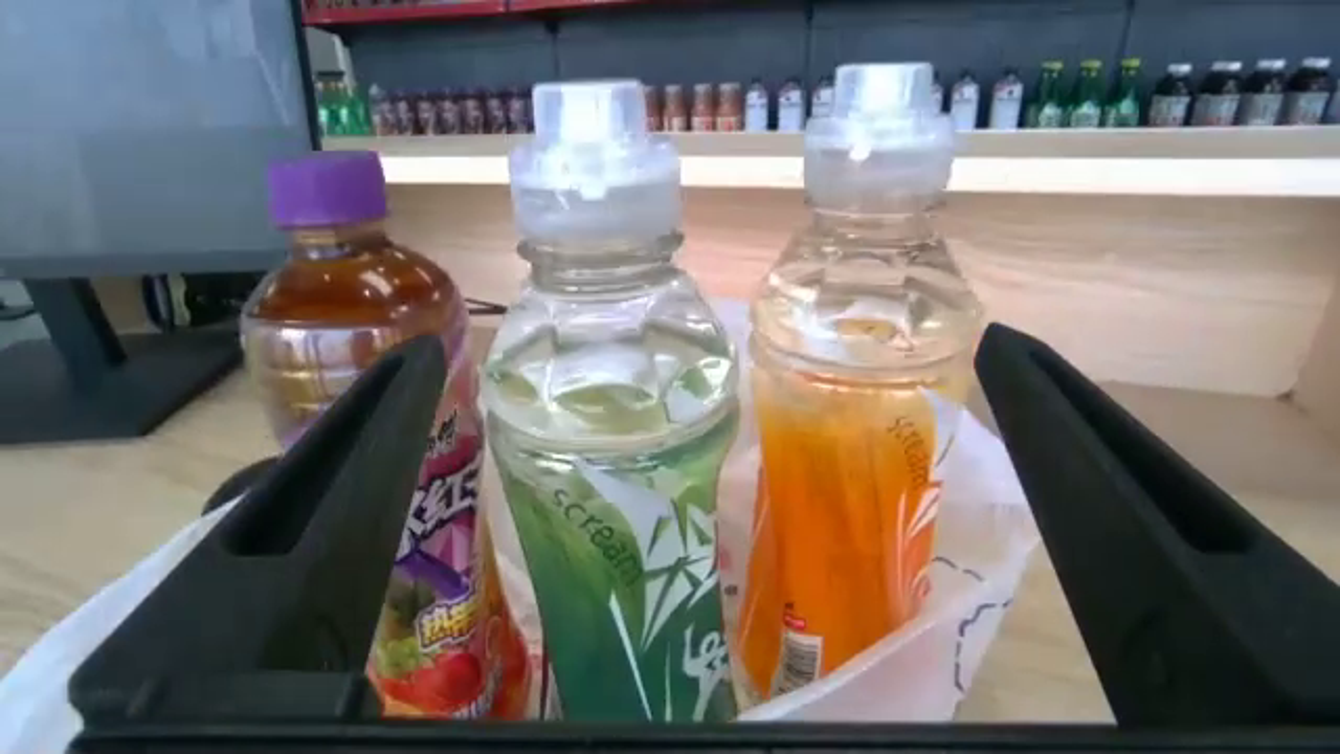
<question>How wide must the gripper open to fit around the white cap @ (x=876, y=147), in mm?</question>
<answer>roughly 36 millimetres</answer>
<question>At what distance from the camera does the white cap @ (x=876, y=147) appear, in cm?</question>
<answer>roughly 16.7 centimetres</answer>
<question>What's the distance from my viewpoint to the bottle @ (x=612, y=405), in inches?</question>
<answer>roughly 6.0 inches</answer>
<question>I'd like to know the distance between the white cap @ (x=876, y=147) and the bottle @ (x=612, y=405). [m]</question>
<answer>roughly 0.090 metres</answer>
